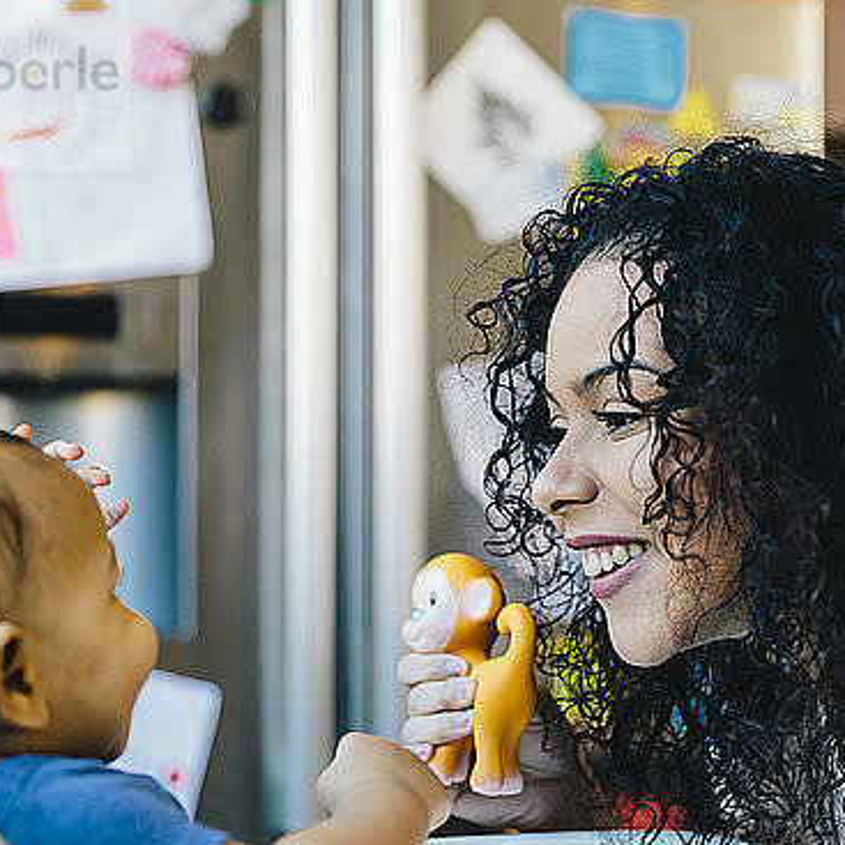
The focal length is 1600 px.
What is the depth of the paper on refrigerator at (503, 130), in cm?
173.4
